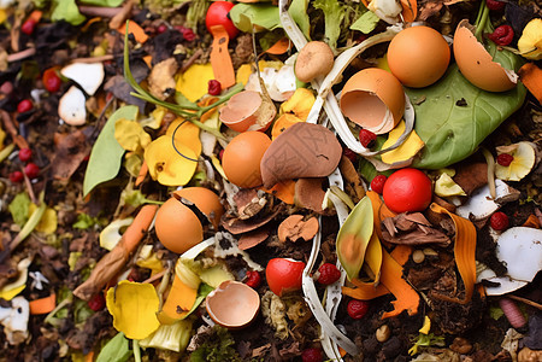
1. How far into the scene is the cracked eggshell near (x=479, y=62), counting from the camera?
602 mm from the camera.
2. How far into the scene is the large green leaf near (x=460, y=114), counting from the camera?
625 mm from the camera.
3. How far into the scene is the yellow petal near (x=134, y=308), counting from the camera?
699 mm from the camera.
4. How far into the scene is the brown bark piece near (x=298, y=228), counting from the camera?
645 mm from the camera.
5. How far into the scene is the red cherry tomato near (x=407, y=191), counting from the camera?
614 mm from the camera.
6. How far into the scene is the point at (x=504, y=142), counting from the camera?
632 mm from the camera.
